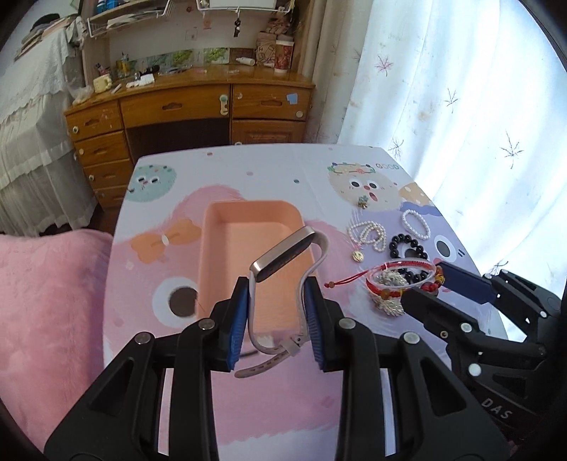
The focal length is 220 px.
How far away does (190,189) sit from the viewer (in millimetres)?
373

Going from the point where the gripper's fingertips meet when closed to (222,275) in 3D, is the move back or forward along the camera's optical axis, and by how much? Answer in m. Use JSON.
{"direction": "forward", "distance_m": 0.137}

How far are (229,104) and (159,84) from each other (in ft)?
1.080

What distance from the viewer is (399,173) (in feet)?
1.671

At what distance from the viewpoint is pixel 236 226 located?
325mm

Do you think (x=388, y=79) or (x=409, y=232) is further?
(x=388, y=79)

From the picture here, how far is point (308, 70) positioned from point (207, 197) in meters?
0.903

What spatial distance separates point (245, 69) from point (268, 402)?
1229 millimetres

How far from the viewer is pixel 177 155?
0.439 meters

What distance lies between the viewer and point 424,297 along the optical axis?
10.2 cm

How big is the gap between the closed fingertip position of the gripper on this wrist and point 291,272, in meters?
0.158

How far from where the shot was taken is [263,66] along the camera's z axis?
3.304 feet

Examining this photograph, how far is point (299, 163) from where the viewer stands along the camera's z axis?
0.464m

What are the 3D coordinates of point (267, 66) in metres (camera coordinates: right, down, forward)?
(-0.059, -0.881, 0.999)

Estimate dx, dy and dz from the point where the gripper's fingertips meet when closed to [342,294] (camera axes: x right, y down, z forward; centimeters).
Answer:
(8.6, 6.2, 14.3)

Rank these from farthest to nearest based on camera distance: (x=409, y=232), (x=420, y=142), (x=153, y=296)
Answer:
(x=420, y=142) → (x=409, y=232) → (x=153, y=296)

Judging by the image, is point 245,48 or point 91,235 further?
point 245,48

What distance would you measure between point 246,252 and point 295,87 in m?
0.796

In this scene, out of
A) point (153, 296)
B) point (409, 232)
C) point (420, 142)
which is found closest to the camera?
point (153, 296)

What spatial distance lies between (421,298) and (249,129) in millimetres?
958

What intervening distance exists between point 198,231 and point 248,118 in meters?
0.729

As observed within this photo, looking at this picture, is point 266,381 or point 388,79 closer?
point 266,381

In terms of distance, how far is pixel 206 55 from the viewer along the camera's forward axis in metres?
0.997

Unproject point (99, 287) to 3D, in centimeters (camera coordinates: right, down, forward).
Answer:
(-44.8, 16.3, 39.0)

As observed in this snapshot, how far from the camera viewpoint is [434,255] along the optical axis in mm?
336

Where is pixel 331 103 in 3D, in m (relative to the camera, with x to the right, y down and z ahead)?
(0.200, -0.445, 0.708)

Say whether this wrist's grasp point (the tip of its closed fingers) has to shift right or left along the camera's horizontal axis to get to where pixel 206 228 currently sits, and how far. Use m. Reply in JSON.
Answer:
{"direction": "left", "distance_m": 0.091}
